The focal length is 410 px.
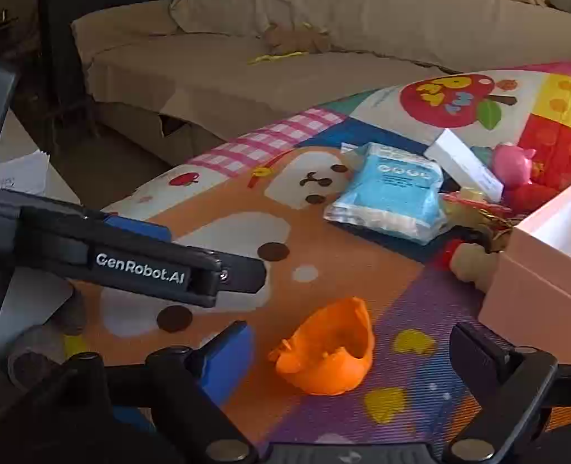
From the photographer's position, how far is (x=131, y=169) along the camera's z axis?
157.1cm

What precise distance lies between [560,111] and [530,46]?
0.77 meters

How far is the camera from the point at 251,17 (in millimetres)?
1710

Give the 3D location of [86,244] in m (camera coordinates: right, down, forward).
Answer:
(-0.074, 0.005, 0.140)

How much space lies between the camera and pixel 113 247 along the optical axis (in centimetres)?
14.6

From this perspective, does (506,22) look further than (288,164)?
Yes

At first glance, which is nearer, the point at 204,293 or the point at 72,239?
the point at 72,239

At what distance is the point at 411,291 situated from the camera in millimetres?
246

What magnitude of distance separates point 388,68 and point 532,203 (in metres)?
0.95

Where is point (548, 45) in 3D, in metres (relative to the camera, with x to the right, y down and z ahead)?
(0.716, -0.531, 0.905)

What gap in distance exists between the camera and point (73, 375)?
8.0cm

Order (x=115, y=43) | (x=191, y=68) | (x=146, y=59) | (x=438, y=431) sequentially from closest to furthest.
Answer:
(x=438, y=431) → (x=191, y=68) → (x=146, y=59) → (x=115, y=43)

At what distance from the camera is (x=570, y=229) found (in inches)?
10.47

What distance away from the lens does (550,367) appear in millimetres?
74

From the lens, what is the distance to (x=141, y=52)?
1.65 metres

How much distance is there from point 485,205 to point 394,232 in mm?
73

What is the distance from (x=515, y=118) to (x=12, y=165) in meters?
0.89

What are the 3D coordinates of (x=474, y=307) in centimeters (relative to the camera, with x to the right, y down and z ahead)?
(11.3, 4.6, 22.9)

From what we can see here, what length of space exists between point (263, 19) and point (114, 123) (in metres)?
0.83

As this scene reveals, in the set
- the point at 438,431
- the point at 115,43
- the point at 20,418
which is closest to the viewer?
the point at 20,418

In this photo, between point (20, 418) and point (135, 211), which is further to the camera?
point (135, 211)

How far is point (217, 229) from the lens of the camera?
31.0 cm

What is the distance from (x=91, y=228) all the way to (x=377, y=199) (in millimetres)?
191
